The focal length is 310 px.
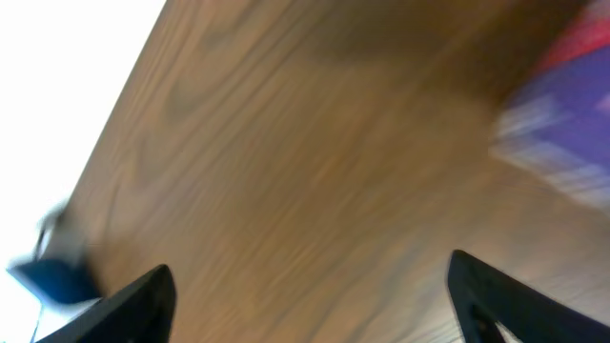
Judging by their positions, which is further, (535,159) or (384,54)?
(384,54)

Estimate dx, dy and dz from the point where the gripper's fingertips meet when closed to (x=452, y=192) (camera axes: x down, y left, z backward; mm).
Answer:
(-22, -88, -85)

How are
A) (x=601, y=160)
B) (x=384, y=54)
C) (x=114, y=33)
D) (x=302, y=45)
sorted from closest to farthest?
1. (x=601, y=160)
2. (x=384, y=54)
3. (x=302, y=45)
4. (x=114, y=33)

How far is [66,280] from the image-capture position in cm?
40.4

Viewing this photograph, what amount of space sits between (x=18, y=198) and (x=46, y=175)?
0.142 ft

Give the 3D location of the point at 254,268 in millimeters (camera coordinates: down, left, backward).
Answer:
(82, 40, -259)

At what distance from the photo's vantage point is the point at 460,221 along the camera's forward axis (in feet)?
0.585

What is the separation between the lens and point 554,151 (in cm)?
15.4

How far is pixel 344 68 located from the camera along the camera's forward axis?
0.677 ft

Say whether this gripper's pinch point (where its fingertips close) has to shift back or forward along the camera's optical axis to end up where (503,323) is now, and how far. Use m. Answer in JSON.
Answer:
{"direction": "back", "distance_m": 0.024}

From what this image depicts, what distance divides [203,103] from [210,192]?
8.0 cm

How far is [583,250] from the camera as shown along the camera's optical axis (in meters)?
0.151

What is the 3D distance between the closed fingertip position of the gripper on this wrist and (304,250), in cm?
14.0

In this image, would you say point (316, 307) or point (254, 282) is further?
point (254, 282)

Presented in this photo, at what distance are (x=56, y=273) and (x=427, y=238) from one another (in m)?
0.469

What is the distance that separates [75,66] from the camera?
0.288 meters

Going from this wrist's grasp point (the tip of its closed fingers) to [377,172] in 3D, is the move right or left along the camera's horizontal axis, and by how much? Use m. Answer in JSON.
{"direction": "right", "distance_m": 0.049}

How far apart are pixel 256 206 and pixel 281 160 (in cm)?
4.5

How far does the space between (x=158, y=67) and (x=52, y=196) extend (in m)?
0.252

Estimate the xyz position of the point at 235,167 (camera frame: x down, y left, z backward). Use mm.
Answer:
(-3, 56, -261)

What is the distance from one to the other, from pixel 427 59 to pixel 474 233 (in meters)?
0.104

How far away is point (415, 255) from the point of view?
19.3cm

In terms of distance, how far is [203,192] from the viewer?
11.15 inches

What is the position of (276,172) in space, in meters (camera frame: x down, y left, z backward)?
(0.002, 0.020, -0.240)

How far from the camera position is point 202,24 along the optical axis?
0.880 ft

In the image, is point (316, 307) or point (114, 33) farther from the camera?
point (114, 33)

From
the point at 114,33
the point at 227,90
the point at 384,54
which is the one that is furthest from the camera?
the point at 114,33
